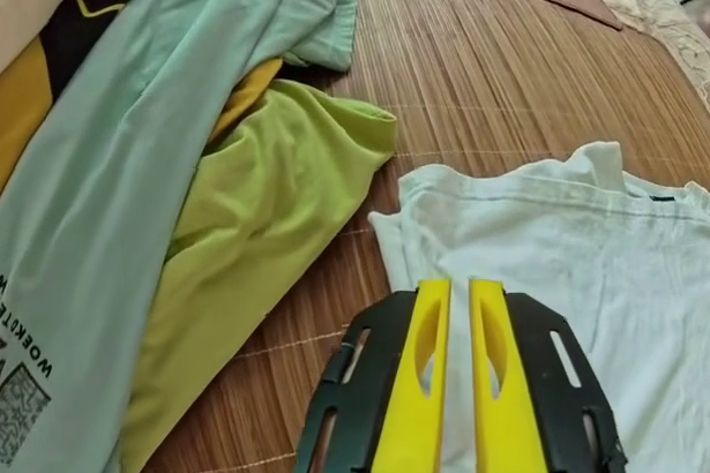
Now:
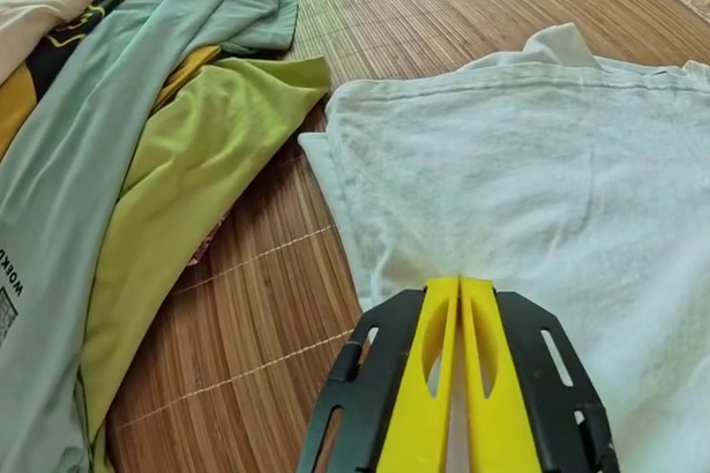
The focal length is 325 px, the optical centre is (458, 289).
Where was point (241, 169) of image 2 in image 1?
[309, 245]
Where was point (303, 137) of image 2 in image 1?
[374, 218]
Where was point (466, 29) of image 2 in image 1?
[521, 105]
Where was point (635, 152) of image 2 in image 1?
[632, 284]
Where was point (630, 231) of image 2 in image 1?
[614, 357]
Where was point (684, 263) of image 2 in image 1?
[642, 384]
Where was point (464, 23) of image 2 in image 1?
[519, 96]
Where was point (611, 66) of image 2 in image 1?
[633, 186]
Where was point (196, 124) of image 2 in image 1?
[263, 182]
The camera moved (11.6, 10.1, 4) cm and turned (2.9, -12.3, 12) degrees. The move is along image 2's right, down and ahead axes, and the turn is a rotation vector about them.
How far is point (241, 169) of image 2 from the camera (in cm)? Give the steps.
Same point in image 1: (309, 245)
Lens distortion: too large to triangulate
Depth ≈ 23.2 cm
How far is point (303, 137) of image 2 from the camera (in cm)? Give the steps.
Same point in image 1: (374, 218)
Lens distortion: too large to triangulate
Depth ≈ 25.6 cm
